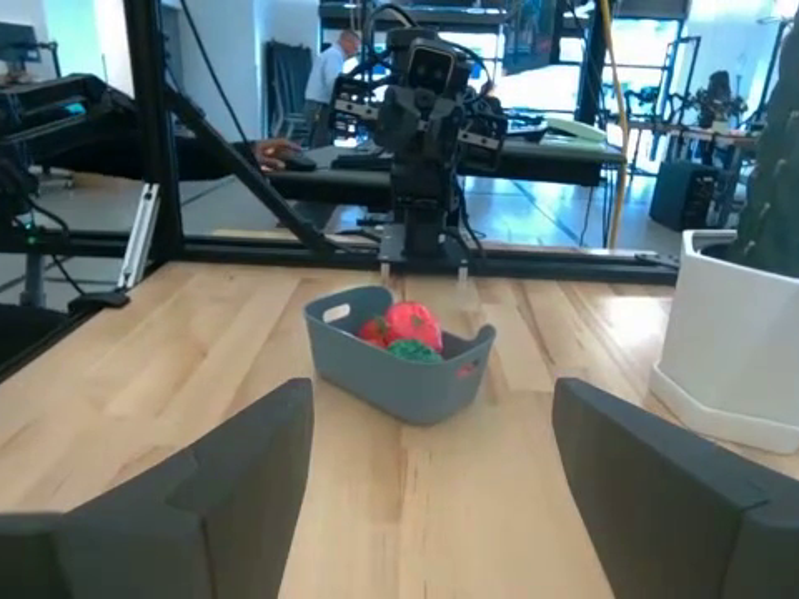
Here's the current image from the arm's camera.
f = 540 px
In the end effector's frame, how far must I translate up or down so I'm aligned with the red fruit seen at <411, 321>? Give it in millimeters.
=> 116 mm down.
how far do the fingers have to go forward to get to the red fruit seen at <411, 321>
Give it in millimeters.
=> About 318 mm.
